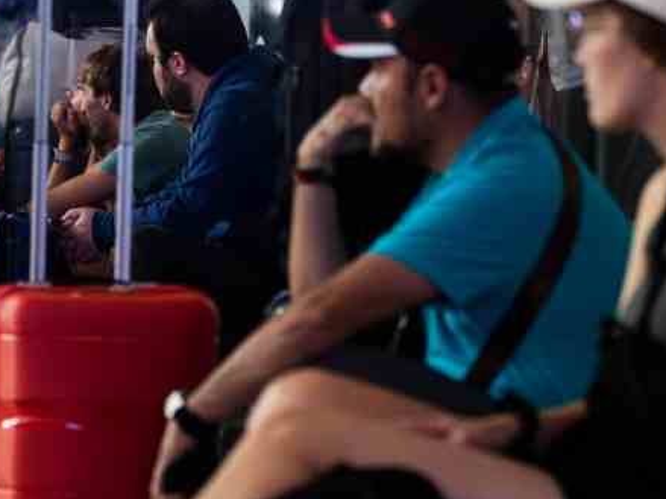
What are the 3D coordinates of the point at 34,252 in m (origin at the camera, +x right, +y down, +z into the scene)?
(-0.53, 0.00, 4.86)

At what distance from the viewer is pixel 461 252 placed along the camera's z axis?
3.80 meters

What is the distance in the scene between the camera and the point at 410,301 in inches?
151

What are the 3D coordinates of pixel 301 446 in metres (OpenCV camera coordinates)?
(-0.04, 0.25, 3.44)

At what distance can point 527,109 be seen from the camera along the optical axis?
398 centimetres

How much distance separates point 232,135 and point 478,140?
2.39m

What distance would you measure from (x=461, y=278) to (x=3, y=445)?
105 centimetres

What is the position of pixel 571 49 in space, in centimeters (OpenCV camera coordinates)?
(48, -41, 567)

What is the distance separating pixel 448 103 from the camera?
13.1 ft

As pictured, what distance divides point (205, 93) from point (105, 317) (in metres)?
2.01

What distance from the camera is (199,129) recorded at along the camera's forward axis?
250 inches

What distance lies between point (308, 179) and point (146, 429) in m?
0.51

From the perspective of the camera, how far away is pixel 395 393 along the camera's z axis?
12.3 ft

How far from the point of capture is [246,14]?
9.41 metres

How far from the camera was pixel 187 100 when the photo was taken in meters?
6.46

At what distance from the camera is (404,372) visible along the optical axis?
3.77m

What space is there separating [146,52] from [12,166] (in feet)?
3.98

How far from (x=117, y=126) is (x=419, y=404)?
12.0 feet
